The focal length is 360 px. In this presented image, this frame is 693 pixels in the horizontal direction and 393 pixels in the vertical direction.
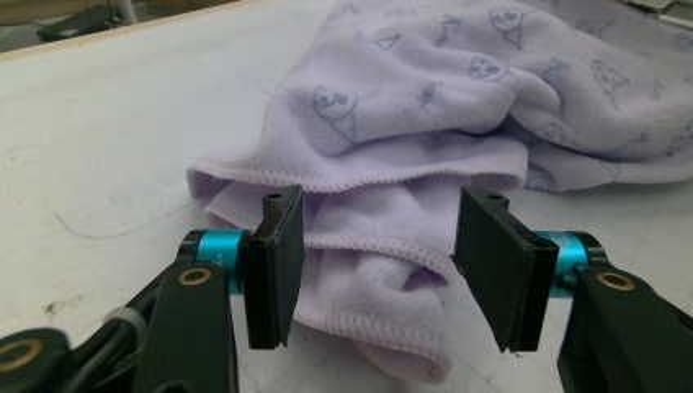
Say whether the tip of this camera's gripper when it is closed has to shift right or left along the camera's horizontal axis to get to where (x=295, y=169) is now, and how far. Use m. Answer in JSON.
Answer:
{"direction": "left", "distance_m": 0.029}

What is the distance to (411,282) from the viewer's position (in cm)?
11.6

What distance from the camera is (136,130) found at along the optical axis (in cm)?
22.1

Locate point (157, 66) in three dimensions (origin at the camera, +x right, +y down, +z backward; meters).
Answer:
(-0.151, -0.104, -0.281)

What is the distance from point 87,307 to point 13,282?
0.04 m

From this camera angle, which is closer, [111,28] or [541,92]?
[541,92]

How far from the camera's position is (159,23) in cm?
34.4

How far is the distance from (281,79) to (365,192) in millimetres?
169

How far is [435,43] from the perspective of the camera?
181mm

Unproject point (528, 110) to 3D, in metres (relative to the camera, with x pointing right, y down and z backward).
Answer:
(0.091, -0.043, -0.177)

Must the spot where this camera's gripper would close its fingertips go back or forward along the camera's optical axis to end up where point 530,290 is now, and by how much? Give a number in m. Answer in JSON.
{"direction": "back", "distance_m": 0.041}

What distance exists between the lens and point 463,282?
0.16 metres

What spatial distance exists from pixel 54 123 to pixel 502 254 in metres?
0.27

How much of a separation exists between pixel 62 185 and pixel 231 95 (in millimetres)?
118

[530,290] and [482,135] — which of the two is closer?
[530,290]

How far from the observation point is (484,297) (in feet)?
0.29

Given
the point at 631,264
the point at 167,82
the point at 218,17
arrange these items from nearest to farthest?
the point at 631,264, the point at 167,82, the point at 218,17

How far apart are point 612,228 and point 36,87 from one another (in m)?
0.38

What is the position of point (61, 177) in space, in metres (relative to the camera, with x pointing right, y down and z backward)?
(-0.152, -0.010, -0.188)

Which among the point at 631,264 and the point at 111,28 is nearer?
the point at 631,264

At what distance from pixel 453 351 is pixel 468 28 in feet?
0.51

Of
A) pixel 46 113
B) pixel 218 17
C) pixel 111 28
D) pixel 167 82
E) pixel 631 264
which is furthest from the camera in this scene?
pixel 111 28

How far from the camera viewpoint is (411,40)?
177 mm

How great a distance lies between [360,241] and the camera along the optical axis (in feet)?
0.39

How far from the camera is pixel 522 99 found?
0.570 ft

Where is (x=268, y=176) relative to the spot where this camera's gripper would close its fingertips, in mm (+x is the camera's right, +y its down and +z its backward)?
(-39, -15, -21)

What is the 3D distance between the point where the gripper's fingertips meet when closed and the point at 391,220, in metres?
0.02
